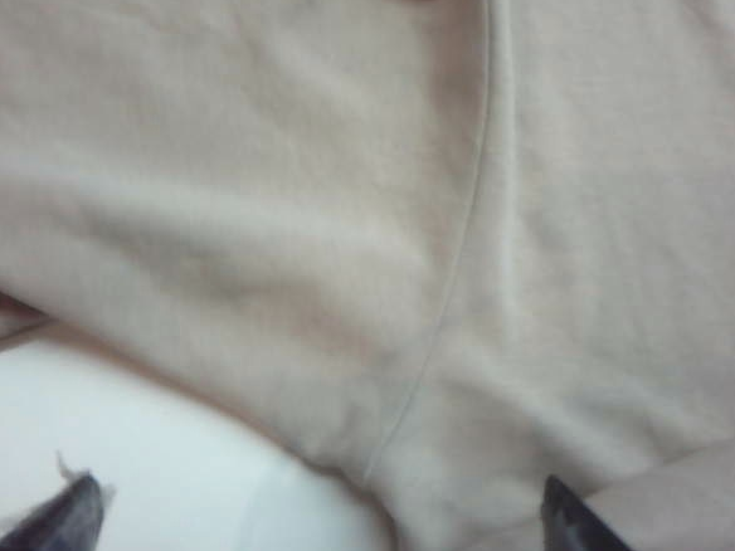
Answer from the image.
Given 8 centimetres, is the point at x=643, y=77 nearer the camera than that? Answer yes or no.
No
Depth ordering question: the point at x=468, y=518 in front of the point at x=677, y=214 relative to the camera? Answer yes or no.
Yes
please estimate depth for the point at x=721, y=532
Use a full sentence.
Measured from the camera, the point at x=721, y=532 is 14.5 centimetres away.
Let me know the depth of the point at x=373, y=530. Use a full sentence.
The point at x=373, y=530 appears at a camera distance of 16.8 centimetres.
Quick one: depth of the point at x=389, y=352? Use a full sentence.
Measured from the camera, the point at x=389, y=352 is 17.7 centimetres away.
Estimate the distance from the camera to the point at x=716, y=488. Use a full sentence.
The z-distance from the camera to the point at x=716, y=488 is 15.3 centimetres.
